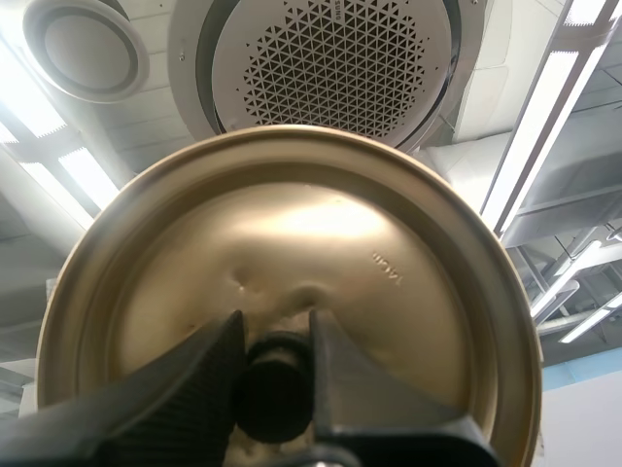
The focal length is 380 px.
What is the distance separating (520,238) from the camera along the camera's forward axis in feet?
6.53

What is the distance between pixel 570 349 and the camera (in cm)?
346.1

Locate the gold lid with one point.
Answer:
(292, 293)

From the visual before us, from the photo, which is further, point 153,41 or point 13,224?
point 13,224

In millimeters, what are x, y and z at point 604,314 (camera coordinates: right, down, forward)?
(2264, 652, 2959)

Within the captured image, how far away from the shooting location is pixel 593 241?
2.17 metres

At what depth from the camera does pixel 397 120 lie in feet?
3.62

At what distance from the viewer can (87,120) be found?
139.5 cm

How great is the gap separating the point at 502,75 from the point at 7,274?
241.6cm

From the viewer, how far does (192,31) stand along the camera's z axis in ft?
2.58

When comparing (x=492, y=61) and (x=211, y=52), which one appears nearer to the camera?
(x=211, y=52)

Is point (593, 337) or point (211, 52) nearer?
point (211, 52)

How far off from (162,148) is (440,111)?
3.913ft

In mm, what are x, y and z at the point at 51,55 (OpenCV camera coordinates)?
(-658, -437, 927)

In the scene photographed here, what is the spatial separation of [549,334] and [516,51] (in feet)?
9.34

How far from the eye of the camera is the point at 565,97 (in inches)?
46.72

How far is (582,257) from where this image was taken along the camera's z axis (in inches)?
88.97

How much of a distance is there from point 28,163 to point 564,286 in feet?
10.27
